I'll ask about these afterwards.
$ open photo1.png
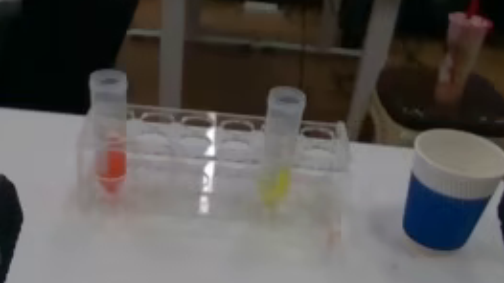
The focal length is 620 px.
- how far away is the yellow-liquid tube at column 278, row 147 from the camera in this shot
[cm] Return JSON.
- {"value_cm": 54.2}
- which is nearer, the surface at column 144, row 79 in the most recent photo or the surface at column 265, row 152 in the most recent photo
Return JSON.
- {"value": "surface at column 265, row 152 in the most recent photo"}
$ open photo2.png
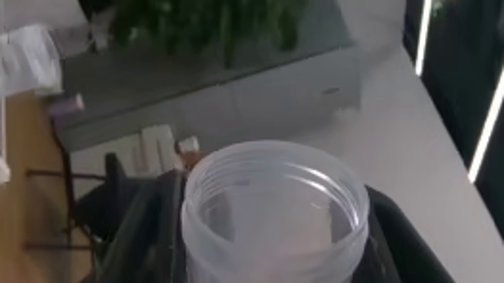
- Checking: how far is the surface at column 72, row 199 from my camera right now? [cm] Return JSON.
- {"value_cm": 325.1}
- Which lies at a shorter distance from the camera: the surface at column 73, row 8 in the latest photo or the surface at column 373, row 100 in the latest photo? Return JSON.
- {"value": "surface at column 73, row 8 in the latest photo"}
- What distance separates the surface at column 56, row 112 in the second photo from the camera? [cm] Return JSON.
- {"value_cm": 331.9}
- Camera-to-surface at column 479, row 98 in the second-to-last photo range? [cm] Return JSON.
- {"value_cm": 146.5}
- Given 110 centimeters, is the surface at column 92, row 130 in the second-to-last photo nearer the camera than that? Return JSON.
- {"value": true}
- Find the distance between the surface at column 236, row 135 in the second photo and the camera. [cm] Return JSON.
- {"value_cm": 371.9}
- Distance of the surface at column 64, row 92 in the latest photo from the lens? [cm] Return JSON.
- {"value_cm": 340.7}
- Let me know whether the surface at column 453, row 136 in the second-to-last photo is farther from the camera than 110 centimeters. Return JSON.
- {"value": false}
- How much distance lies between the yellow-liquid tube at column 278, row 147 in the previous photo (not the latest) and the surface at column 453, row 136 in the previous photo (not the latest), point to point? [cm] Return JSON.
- {"value_cm": 14.8}
